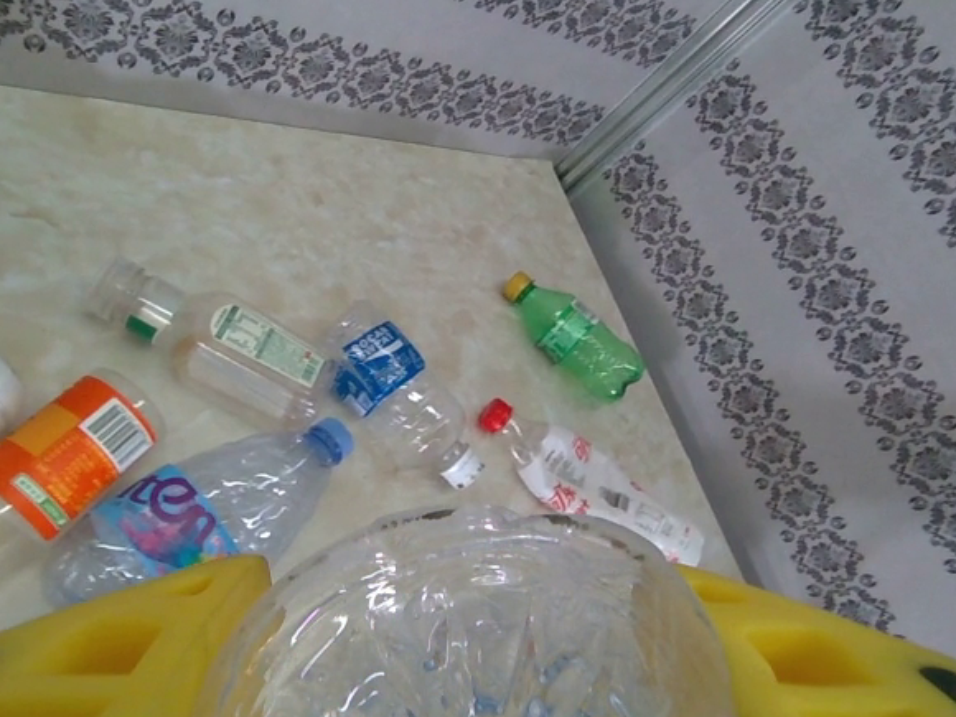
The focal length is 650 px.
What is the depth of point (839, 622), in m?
0.073
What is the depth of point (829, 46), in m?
0.620
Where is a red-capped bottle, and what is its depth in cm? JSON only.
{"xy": [579, 472], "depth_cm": 58.4}
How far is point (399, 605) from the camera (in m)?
0.081
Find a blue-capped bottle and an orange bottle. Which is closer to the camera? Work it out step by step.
Blue-capped bottle: at (210, 510), depth ~ 37.1 cm
Orange bottle: at (66, 452), depth ~ 33.2 cm
Compare the depths: 33.2 < 37.1
Answer: orange bottle
